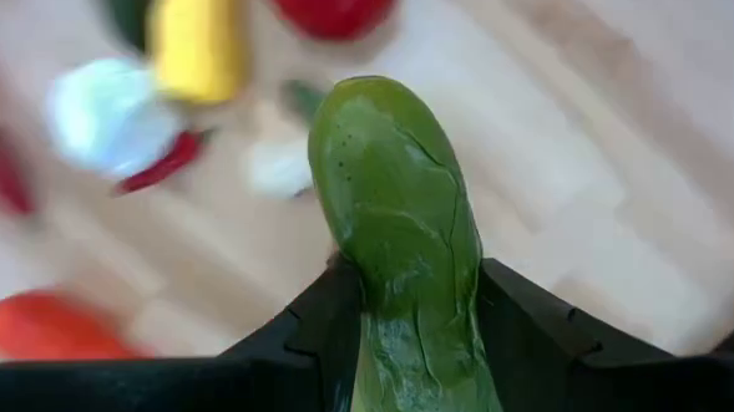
ok so the point at (140, 301) and the point at (490, 316), which one is further away from the camera in this shot
Answer:
the point at (140, 301)
How far away from the viewer does the point at (178, 201) sit, in cm?
Answer:
25.5 cm
Straight-line distance, the cucumber seen at (399, 217) to the point at (178, 201), in cm?
Answer:
20.4 cm
From the camera, how far is the cucumber seen at (399, 217), in cm?
Answer:
9.4 cm
Determine whether the point at (543, 1) is positioned farther from the camera than the point at (57, 293). Yes or no?
Answer:
no
Straight-line distance, the point at (607, 319) to the point at (140, 301), in cm?
Answer:
30.2 cm
Estimate how far from the lens the point at (607, 319) is. I need it in cm.
Answer:
25.2 cm
